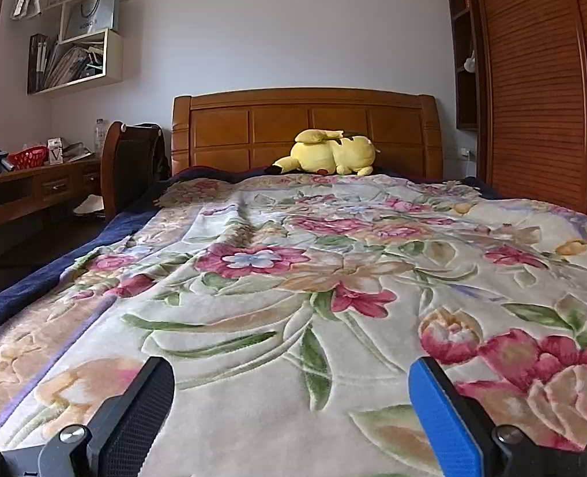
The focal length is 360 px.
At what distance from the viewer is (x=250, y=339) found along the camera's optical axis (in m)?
0.377

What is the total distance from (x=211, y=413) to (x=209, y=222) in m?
0.761

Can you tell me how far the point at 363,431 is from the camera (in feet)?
0.777

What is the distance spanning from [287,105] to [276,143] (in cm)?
21.8

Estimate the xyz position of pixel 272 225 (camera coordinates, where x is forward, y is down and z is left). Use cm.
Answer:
(91.7, -3.3, 5.4)

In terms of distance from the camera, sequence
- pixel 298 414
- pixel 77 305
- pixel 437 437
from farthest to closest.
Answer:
pixel 77 305, pixel 298 414, pixel 437 437

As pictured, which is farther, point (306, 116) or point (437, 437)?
point (306, 116)

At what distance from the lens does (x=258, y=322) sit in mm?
417

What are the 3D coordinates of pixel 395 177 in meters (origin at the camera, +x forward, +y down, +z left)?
(1.551, -0.279, -0.456)

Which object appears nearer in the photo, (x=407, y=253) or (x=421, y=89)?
(x=407, y=253)

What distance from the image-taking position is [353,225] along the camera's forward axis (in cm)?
91.2

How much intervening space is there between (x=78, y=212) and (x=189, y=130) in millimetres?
723

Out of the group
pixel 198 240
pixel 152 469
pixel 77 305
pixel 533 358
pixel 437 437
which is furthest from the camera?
pixel 198 240

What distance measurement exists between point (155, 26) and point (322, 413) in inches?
83.75

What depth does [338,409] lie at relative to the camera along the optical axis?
0.265 metres

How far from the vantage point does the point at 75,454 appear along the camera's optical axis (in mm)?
61

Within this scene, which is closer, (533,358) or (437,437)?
(437,437)

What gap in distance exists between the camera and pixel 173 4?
165.8cm

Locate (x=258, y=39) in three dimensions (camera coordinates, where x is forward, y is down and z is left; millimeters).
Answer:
(1748, -1097, 191)

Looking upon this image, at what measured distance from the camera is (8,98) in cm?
134.2

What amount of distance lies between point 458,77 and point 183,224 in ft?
5.717

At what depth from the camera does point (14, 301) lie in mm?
440

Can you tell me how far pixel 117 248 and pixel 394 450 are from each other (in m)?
0.745
